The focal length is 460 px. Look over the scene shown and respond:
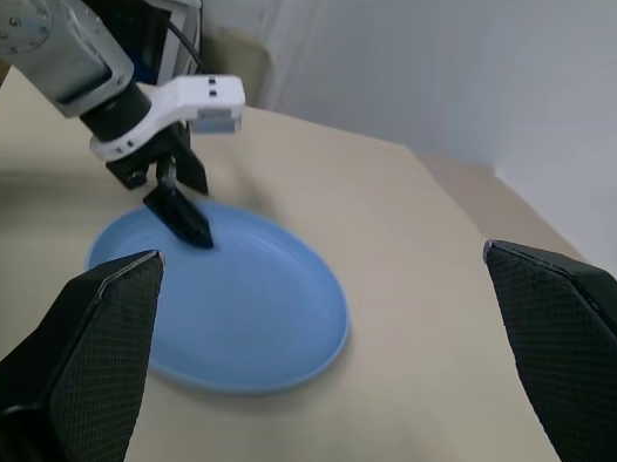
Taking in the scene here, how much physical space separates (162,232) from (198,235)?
0.03 m

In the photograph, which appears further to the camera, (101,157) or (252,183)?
(252,183)

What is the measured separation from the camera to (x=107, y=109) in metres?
0.32

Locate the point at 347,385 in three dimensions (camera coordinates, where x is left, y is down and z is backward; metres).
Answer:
(-0.027, 0.109, -0.328)

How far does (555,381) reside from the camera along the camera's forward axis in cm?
7.9

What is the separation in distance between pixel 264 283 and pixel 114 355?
30.5 centimetres

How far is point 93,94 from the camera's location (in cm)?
30.9

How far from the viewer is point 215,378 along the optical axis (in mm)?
280

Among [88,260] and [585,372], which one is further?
[88,260]

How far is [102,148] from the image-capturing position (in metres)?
0.34

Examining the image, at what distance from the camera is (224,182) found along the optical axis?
48.6cm

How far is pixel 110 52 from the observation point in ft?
1.00

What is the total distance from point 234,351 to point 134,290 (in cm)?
23.6

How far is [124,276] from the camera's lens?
0.08 meters

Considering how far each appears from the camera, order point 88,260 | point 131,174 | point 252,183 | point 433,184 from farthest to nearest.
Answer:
1. point 433,184
2. point 252,183
3. point 131,174
4. point 88,260

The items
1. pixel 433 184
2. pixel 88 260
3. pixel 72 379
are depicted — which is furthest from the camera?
pixel 433 184

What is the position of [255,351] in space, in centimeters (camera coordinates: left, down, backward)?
(3.7, 8.2, -31.3)

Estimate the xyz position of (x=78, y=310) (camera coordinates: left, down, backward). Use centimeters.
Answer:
(3.4, 1.2, -6.6)

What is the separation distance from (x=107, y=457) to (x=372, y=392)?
0.28 meters

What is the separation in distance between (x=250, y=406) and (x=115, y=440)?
22.3 cm

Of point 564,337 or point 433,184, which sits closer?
point 564,337

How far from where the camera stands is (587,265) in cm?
7.9

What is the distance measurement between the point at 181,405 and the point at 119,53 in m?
0.24
